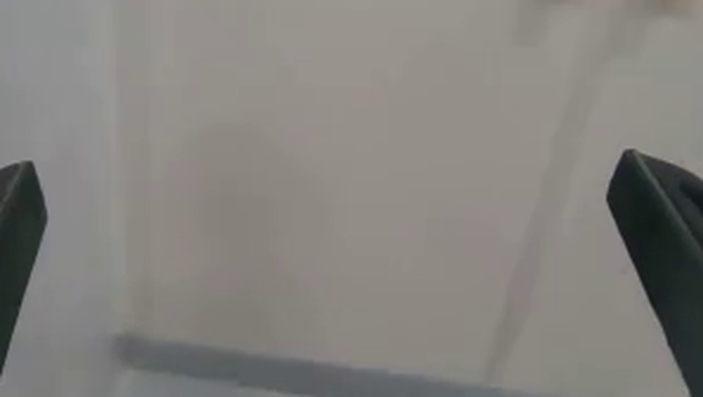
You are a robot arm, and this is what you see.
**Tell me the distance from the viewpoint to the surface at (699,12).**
Around 65.0 cm.

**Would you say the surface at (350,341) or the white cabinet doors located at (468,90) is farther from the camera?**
The surface at (350,341).

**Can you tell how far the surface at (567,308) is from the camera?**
Around 82.0 cm.

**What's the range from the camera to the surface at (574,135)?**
Around 71.1 cm.

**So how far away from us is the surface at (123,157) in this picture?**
Around 73.4 cm.

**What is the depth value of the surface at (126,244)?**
Around 78.9 cm.

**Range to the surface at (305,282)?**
Around 80.8 cm.

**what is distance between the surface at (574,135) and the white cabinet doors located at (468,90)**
Around 10.5 cm.

